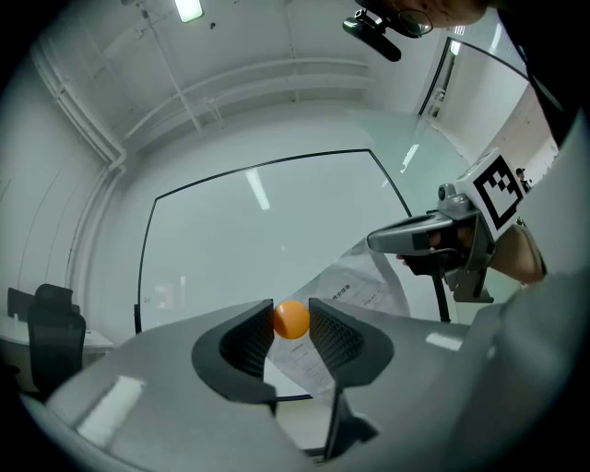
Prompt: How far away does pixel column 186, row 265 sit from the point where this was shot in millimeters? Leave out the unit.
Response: 433

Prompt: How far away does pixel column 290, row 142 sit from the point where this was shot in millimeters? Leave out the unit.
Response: 1153

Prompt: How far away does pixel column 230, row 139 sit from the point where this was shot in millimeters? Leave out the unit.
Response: 1286

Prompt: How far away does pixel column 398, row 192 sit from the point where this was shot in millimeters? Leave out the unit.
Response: 490

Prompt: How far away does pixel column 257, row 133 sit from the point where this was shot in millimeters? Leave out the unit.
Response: 1282

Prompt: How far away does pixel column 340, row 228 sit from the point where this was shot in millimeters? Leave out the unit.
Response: 447

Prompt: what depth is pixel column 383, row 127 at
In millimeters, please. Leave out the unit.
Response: 1181

